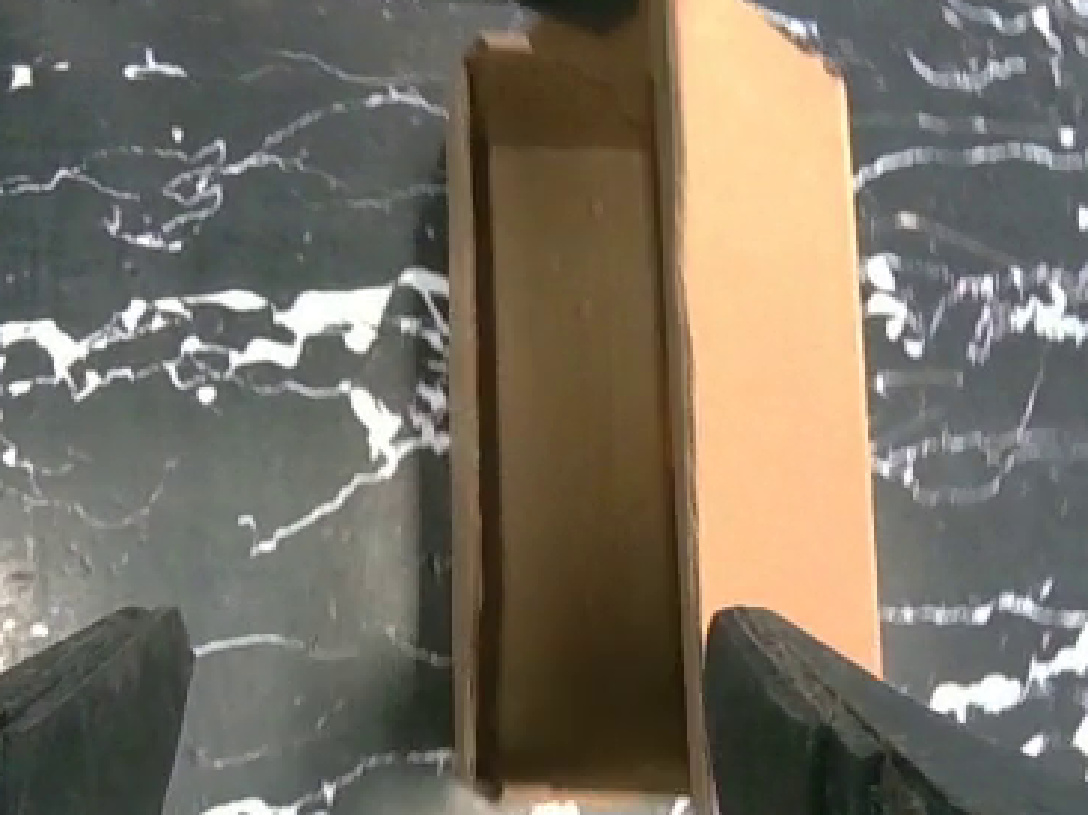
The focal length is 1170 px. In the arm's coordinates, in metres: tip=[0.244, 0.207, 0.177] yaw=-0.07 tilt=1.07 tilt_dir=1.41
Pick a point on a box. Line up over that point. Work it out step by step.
Box: pixel (729, 504)
Where the gripper would land: (349, 677)
Gap right in the picture ≈ 0.061 m
Gap up in the picture ≈ 0.028 m
Picture right, in the arm's axes = (cos(yaw), sin(yaw)) = (cos(-0.07), sin(-0.07)) = (0.998, -0.070)
Picture up, in the arm's axes = (-sin(yaw), cos(yaw)) = (0.070, 0.998)
Move = gap right × picture right + gap up × picture up = 0.061 × (0.998, -0.070) + 0.028 × (0.070, 0.998) = (0.063, 0.024) m
Target = tip + move = (0.244, 0.207) + (0.063, 0.024) = (0.307, 0.231) m
Length of the move = √(0.063² + 0.024²) = 0.067 m
Lined up before moving (within 0.02 m)? 0.067 ≥ 0.02, so no
